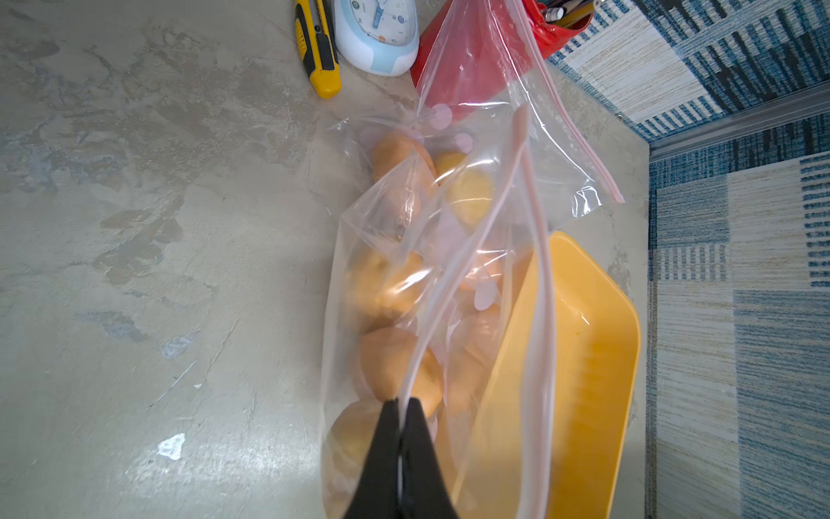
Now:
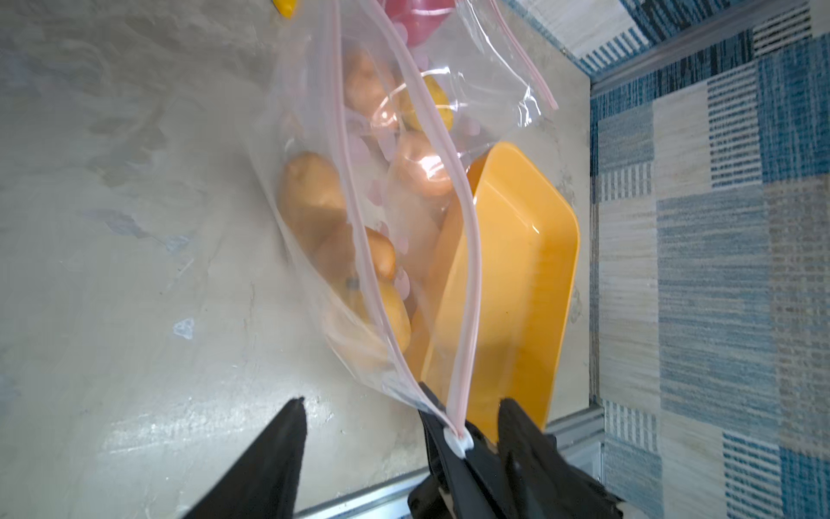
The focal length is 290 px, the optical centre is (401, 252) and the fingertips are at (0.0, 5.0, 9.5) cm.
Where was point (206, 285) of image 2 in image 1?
[203, 394]
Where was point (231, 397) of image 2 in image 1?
out of view
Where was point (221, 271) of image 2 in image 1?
[222, 376]
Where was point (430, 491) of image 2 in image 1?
out of view
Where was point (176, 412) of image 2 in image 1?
out of view
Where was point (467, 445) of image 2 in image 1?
out of view
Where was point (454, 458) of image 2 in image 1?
out of view
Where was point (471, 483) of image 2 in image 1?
out of view
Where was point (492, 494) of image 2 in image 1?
out of view
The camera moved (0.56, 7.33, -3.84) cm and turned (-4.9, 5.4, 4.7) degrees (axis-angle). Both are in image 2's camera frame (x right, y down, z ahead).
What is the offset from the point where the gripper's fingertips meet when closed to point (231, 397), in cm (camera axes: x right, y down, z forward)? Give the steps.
Same point in image 1: out of view, so can't triangulate
Estimated depth ≈ 27.1 cm
Right of the camera ≈ -15.9 cm
Down from the camera ≈ 12.7 cm
From the fingertips = (right, down, depth) − fingertips = (-15.9, 12.7, 27.1) − (0.0, 5.0, 9.5) = (-15.9, 7.7, 17.6) cm
Between the fingers? no
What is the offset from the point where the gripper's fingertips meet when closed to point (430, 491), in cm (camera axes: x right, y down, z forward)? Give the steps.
Same point in image 1: out of view, so can't triangulate
Estimated depth ≈ 20.7 cm
Right of the camera ≈ 2.1 cm
Down from the camera ≈ 16.0 cm
From the fingertips = (right, down, depth) − fingertips = (2.1, 16.0, 20.7) − (0.0, 5.0, 9.5) = (2.1, 11.0, 11.2) cm
Between the fingers? no
